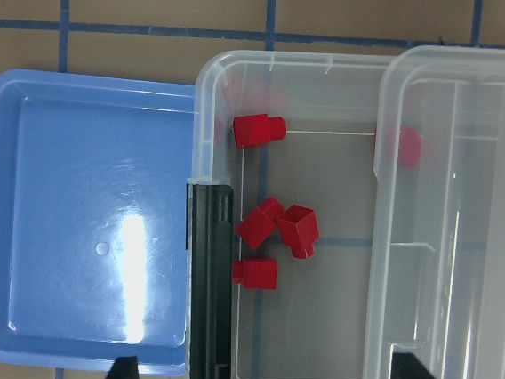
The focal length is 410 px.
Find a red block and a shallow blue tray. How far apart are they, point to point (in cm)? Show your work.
Red block: pixel (256, 273), depth ~ 45.8 cm
Shallow blue tray: pixel (82, 271), depth ~ 49.4 cm
Gap in the image plane ~ 20.6 cm
Depth gap = 49.4 - 45.8 = 3.6 cm
Straight-line distance = sqrt(gap in the image plane**2 + depth gap**2) = sqrt(20.6**2 + 3.6**2) = 20.9 cm
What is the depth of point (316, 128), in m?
0.485
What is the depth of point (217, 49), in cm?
48.4
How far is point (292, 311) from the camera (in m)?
0.499
